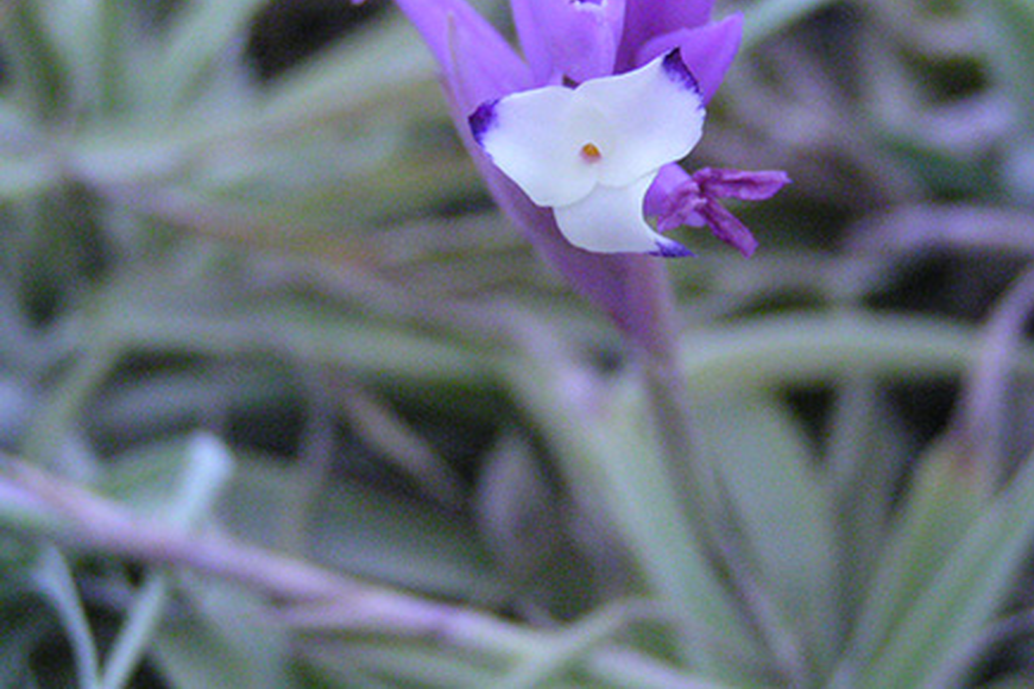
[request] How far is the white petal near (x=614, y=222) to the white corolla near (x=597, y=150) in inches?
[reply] 0.2 inches
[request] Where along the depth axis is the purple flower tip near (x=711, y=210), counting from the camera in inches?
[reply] 4.5 inches
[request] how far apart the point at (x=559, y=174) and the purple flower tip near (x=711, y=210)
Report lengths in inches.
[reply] 0.5 inches
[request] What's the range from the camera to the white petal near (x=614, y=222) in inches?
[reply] 4.4 inches
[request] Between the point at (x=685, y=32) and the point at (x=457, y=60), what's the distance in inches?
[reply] 0.8 inches
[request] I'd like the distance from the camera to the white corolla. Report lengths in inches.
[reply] 4.4 inches
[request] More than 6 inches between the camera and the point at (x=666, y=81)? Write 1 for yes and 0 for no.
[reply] 0
